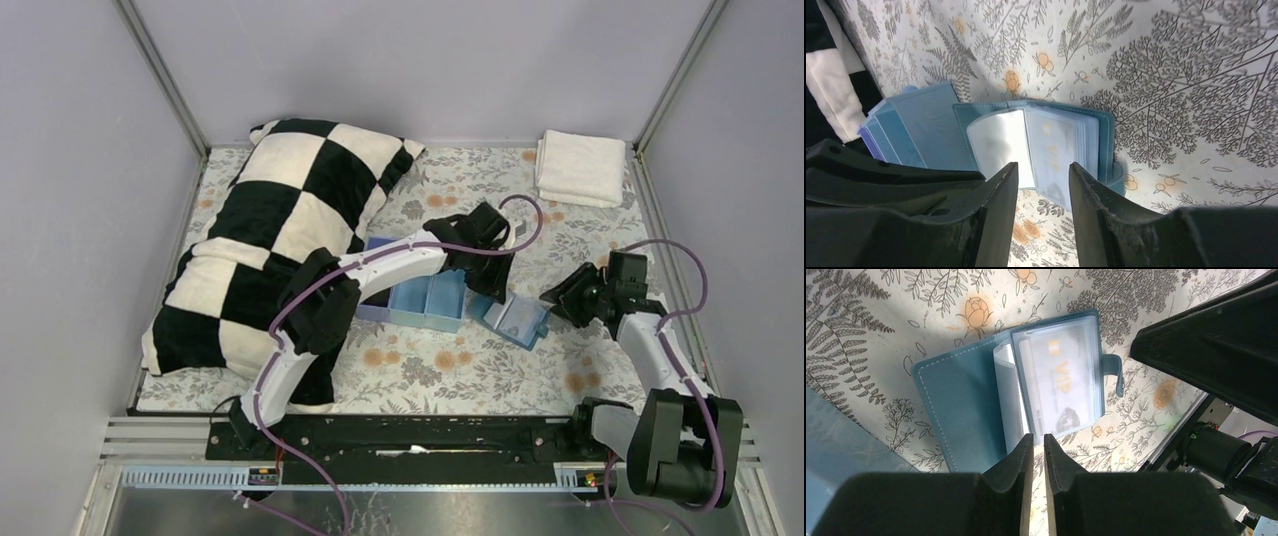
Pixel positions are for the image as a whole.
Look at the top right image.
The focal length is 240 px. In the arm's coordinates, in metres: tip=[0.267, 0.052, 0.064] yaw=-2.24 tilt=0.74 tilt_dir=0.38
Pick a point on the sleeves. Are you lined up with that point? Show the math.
Sleeves: at (1051, 145)
Where the gripper would land if lowered straight down: (1082, 135)
Offset right in the image ≈ -0.030 m
Offset up in the image ≈ -0.021 m
Image right, in the arm's axes = (cos(yaw), sin(yaw)) = (cos(-2.24), sin(-2.24)) = (-0.620, -0.784)
Image up, in the arm's axes = (-sin(yaw), cos(yaw)) = (0.784, -0.620)
Move = offset right · image right + offset up · image up = -0.030 · (-0.620, -0.784) + (-0.021) · (0.784, -0.620) = (0.002, 0.037) m
New position = tip + move = (0.267, 0.052) + (0.002, 0.037) = (0.269, 0.089) m
Length of the move = √(0.002² + 0.037²) = 0.037 m
Lined up (within 0.02 m)? 0.037 ≥ 0.02, so no
